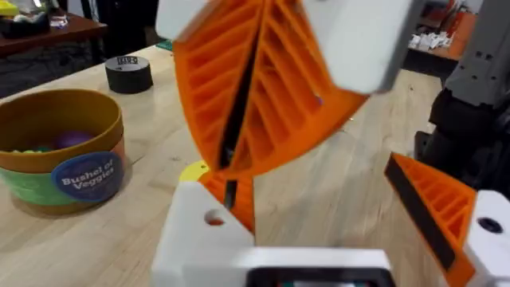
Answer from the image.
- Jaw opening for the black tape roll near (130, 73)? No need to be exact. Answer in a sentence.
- My estimate is 86 mm.
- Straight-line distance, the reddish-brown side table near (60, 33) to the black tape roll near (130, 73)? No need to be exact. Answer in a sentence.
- My estimate is 892 mm.
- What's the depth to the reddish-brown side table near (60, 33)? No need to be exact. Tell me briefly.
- About 1197 mm.
